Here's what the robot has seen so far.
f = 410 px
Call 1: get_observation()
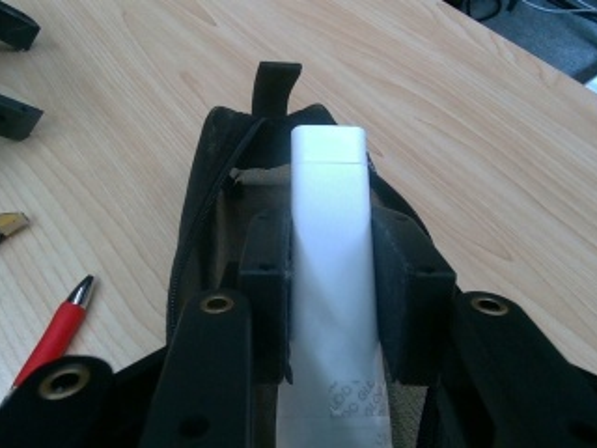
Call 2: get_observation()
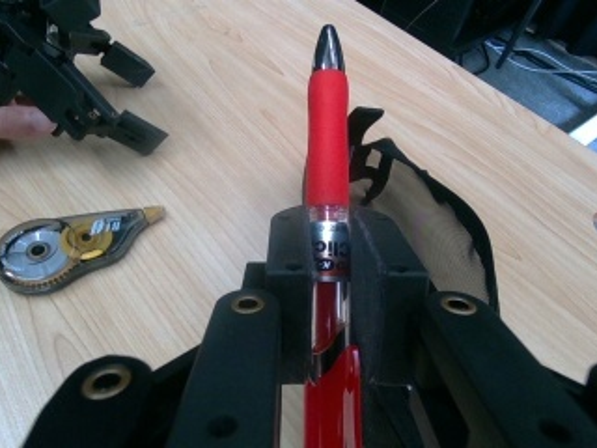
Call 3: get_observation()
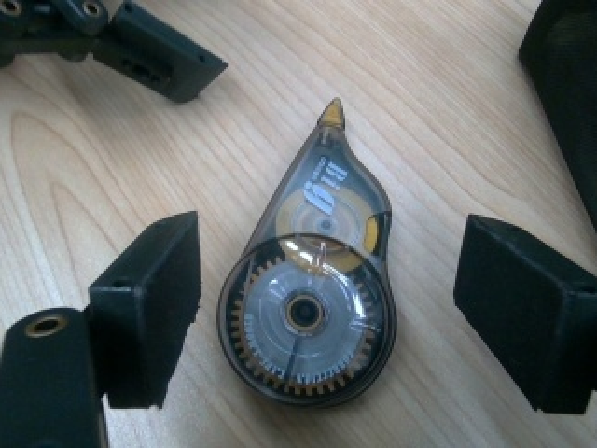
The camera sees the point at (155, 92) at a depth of 14.6 centimeters.
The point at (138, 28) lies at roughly 12.3 centimeters from the camera.
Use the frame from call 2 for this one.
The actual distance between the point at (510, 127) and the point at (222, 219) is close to 30.8 centimeters.
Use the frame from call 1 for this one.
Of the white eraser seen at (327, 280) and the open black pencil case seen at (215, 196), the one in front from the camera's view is the white eraser.
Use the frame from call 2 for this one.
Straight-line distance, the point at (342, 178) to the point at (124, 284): 18.1 centimeters.
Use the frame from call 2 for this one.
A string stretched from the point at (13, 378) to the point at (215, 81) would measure 29.2 centimeters.
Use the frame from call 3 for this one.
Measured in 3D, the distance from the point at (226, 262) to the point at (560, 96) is 13.6 centimeters.
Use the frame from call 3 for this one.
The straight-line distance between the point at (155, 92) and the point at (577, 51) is 15.3 centimeters.
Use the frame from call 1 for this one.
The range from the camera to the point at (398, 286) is 8.2 centimeters.
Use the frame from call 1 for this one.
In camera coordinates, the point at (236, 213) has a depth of 22.7 centimeters.
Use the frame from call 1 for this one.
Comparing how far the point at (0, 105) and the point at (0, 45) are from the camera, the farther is the point at (0, 45).
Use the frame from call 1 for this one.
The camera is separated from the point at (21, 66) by 27.6 centimeters.
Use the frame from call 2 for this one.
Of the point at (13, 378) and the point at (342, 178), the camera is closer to the point at (342, 178).
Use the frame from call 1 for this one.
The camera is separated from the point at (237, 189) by 23.6 centimeters.
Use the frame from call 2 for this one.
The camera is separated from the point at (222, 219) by 28.9 centimeters.
